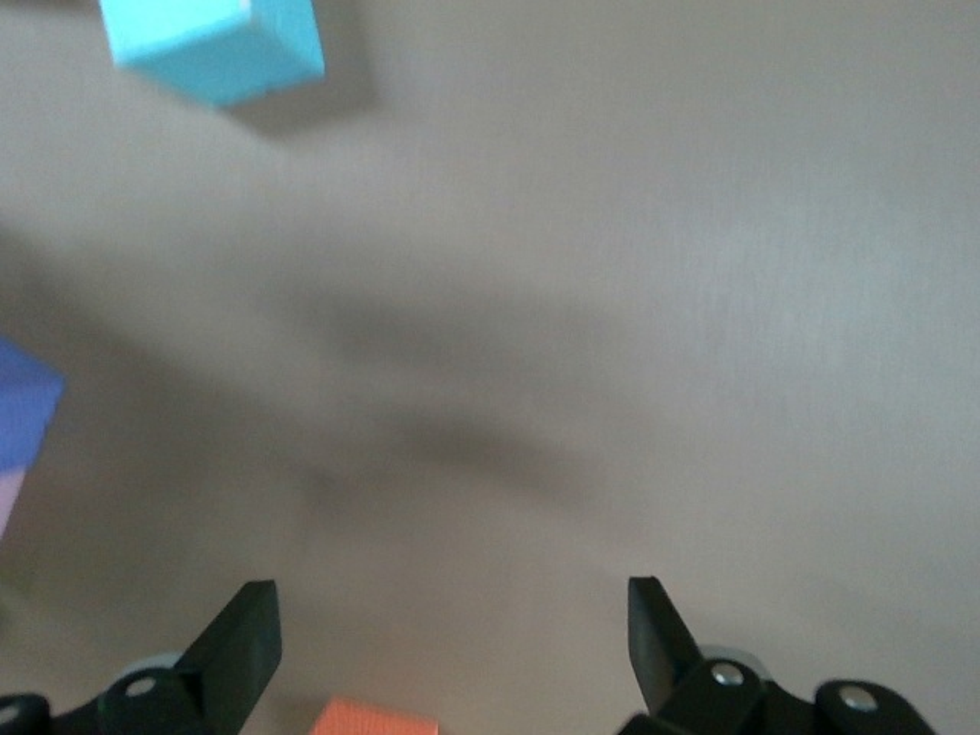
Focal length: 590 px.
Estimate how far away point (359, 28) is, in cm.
26.5
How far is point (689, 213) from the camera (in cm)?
25.1
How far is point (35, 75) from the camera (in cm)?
29.5
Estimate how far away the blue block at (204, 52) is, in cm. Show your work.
True size ≈ 8.2 cm
Edge pixels: (112, 52), (322, 52)
Size in pixels = 322 - 112 = 210 px
Distance = focal length * true size / size in pixels = 590 * 8.2 / 210 = 23.0 cm
